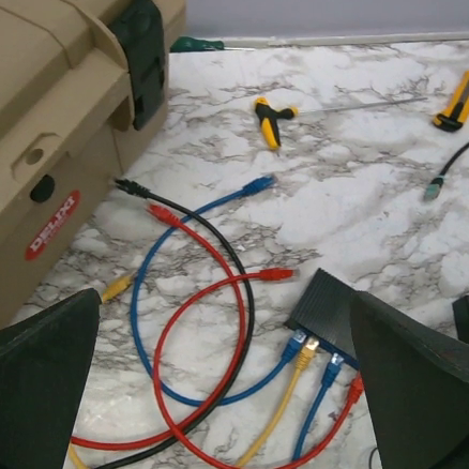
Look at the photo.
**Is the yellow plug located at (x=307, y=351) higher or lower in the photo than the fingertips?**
Lower.

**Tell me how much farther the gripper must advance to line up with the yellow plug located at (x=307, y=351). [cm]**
10.4 cm.

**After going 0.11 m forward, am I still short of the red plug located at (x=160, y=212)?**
Yes.

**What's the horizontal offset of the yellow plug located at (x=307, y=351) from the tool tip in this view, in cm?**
Right: 7.0 cm.

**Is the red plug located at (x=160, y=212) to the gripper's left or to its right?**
Left.

